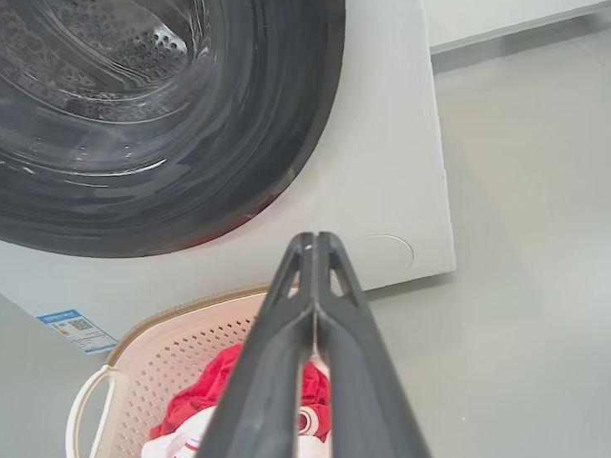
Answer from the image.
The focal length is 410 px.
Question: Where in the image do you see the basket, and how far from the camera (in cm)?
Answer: <164, 369>, 53.3 centimetres

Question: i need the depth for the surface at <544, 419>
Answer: About 43.8 centimetres.

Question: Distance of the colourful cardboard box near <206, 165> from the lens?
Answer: I can't see the colourful cardboard box here.

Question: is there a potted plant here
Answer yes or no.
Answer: no

